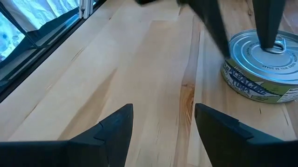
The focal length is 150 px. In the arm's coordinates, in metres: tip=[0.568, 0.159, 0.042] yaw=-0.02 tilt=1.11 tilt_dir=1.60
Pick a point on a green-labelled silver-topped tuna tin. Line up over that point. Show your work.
Green-labelled silver-topped tuna tin: pixel (263, 62)
Where the gripper would land: (168, 134)
Error right in the image ≈ 0.093 m
Error up in the image ≈ 0.051 m
Image right, in the arm's axes = (cos(yaw), sin(yaw)) = (cos(-0.02), sin(-0.02)) = (1.000, -0.020)
Image up, in the arm's axes = (-sin(yaw), cos(yaw)) = (0.020, 1.000)
Move = error right * image right + error up * image up = 0.093 * (1.000, -0.020) + 0.051 * (0.020, 1.000) = (0.094, 0.049) m
Goal = tip + move = (0.568, 0.159) + (0.094, 0.049) = (0.662, 0.208) m
Distance to move = sqrt(0.094^2 + 0.049^2) = 0.106 m
Lined up before the move (within 0.02 m)? 0.106 >= 0.02, so no
